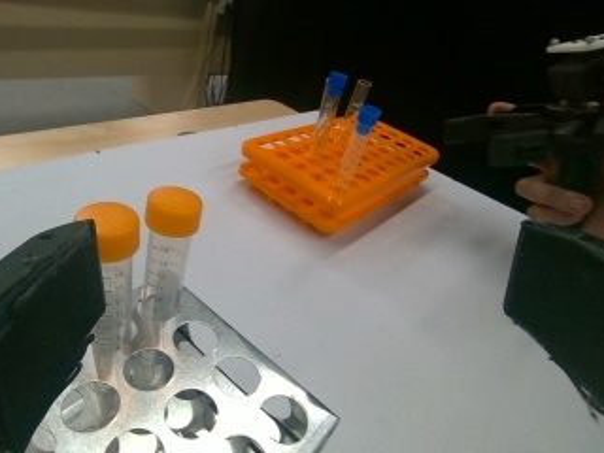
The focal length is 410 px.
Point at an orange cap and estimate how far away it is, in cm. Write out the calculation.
Location: (114, 218)
Opposite edges: (98, 203), (130, 256)
Apparent span = √((130 - 98)² + (256 - 203)²) = 62 px
Actual span ≈ 2.2 cm
Distance = focal length · actual span / apparent span = 410 · 2.2 / 62 = 14.5 cm
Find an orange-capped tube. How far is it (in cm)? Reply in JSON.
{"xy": [172, 214], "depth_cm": 14.9}
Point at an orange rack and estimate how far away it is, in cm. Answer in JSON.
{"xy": [289, 170], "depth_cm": 37.9}
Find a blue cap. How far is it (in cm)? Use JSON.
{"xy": [370, 112], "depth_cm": 31.7}
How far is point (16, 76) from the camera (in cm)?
139.8
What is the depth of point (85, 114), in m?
1.980
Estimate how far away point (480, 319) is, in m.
0.340
